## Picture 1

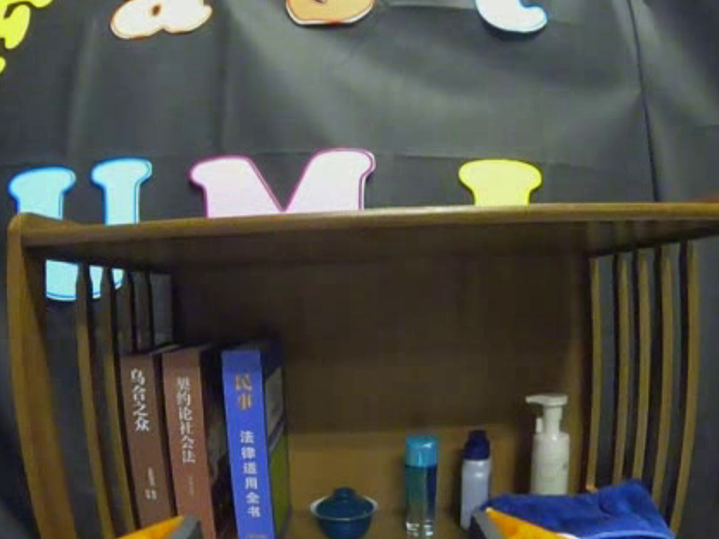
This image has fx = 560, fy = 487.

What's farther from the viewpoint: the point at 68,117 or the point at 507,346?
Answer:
The point at 68,117
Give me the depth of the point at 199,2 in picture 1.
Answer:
Approx. 44.3 in
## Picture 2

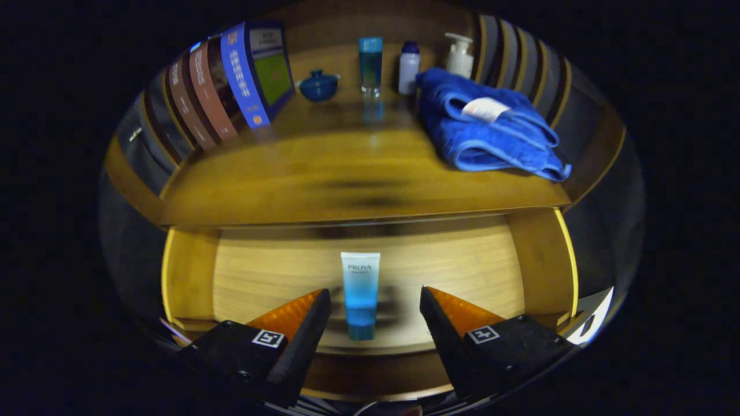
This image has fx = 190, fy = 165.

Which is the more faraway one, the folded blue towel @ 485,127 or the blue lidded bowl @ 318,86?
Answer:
The blue lidded bowl
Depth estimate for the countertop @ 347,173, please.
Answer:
Approx. 6.3 in
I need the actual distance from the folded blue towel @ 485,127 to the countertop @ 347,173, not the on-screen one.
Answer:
Approx. 5.2 in
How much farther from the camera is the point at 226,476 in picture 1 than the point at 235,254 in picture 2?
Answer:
13.4 in
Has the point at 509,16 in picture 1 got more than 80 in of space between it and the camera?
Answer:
No
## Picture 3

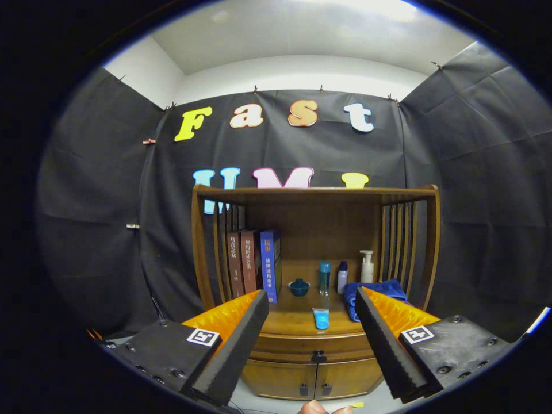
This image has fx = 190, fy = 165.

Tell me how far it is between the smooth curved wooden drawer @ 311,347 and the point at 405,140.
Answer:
Approx. 57.2 in
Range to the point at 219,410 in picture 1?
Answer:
Approx. 22.1 in
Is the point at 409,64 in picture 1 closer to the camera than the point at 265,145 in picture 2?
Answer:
No
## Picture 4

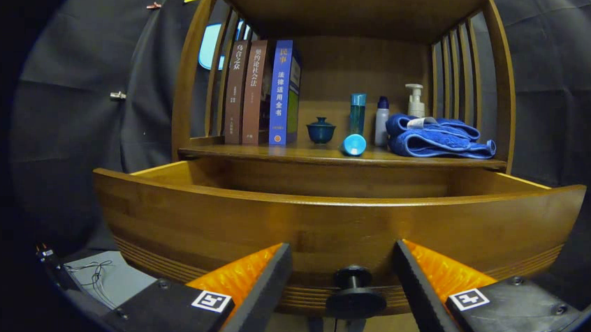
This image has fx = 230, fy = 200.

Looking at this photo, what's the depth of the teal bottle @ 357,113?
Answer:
Approx. 20.4 in
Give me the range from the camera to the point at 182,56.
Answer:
Approx. 11.8 in
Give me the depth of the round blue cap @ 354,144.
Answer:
Approx. 12.7 in
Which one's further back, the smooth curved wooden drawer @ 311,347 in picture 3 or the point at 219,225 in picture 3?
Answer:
The point at 219,225 in picture 3
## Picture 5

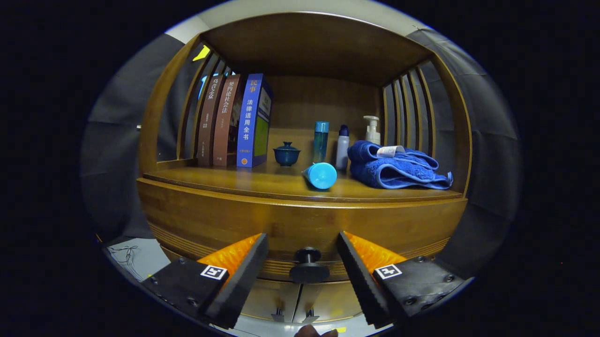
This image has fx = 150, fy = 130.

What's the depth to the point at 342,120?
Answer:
Approx. 18.5 in
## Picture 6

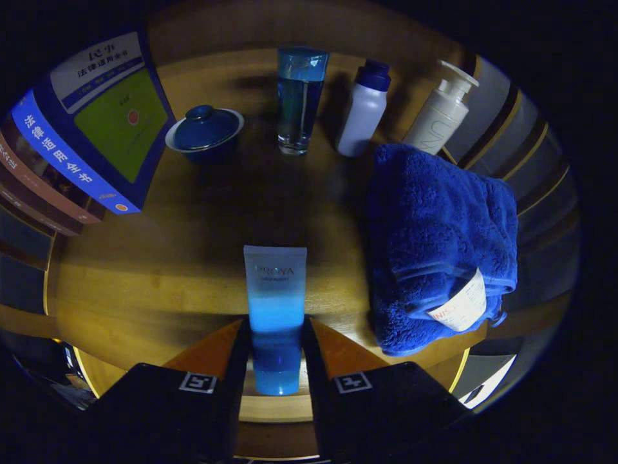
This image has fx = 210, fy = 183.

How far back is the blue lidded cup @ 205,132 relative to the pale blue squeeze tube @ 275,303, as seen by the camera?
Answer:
Approx. 1.0 in
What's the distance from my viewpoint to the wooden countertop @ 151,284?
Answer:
Approx. 5.4 in
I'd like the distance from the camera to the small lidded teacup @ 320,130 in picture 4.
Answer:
Approx. 20.7 in
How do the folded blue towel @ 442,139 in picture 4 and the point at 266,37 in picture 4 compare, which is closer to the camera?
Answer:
The folded blue towel @ 442,139 in picture 4
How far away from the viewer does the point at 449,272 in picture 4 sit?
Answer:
Approx. 3.4 in
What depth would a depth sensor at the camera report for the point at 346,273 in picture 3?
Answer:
Approx. 22.5 in
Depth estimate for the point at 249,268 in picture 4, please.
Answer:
Approx. 4.7 in
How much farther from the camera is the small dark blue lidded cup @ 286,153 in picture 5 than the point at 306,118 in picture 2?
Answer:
5.9 in
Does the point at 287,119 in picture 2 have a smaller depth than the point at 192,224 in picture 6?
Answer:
No
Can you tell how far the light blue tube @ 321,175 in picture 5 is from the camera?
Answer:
Approx. 6.8 in
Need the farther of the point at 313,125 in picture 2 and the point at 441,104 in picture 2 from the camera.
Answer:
The point at 313,125 in picture 2
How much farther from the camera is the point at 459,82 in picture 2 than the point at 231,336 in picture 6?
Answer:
1.1 in
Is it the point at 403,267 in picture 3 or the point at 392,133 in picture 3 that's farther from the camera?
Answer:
The point at 392,133 in picture 3
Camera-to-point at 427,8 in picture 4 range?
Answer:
Approx. 12.4 in
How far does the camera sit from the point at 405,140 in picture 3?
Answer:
Approx. 40.8 in
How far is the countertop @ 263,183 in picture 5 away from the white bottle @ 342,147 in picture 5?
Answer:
Approx. 10.9 in
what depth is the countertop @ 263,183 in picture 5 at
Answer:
Approx. 7.4 in
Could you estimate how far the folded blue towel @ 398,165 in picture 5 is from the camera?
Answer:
Approx. 7.7 in
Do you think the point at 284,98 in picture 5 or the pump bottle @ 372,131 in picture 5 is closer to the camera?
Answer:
The pump bottle @ 372,131 in picture 5
